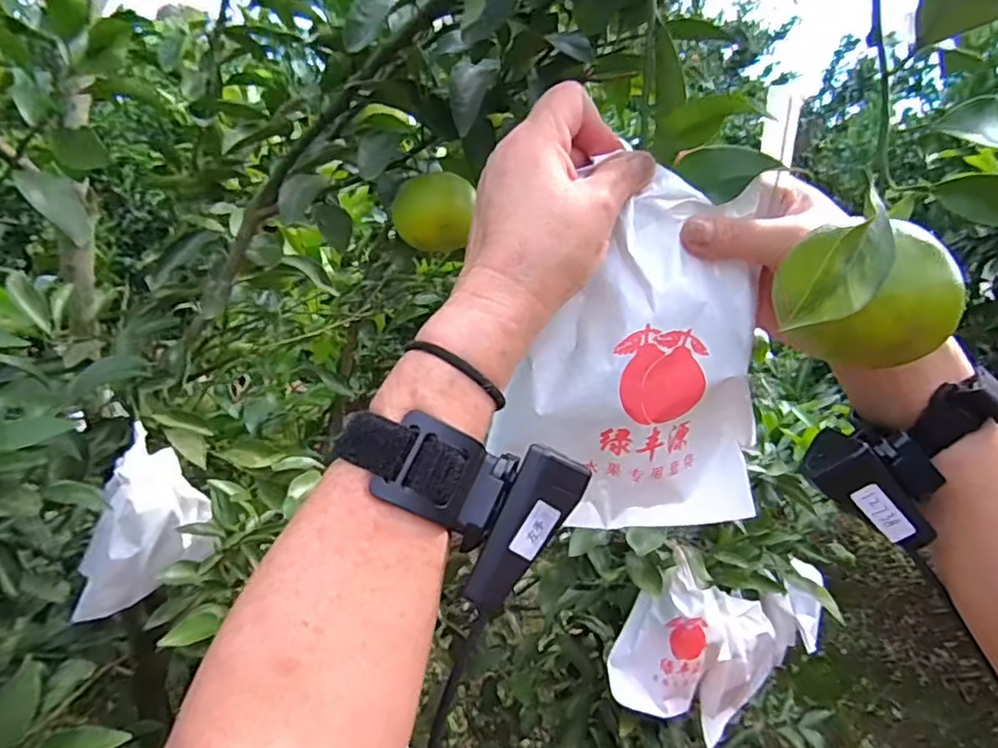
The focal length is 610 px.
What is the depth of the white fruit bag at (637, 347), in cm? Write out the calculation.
Opposite edges: (657, 164), (657, 527)
Physical size: about 18.6 cm
Size in the image = 527 - 164 = 363 px
Depth = focal length * physical size / size in the image = 610 * 18.6 / 363 = 31.3 cm
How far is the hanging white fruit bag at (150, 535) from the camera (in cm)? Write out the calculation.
Opposite edges: (140, 421), (73, 622)
Physical size: about 20.9 cm
Size in the image = sqrt((140 - 73)^2 + (622 - 421)^2) = 212 px
Depth = focal length * physical size / size in the image = 610 * 20.9 / 212 = 60.1 cm
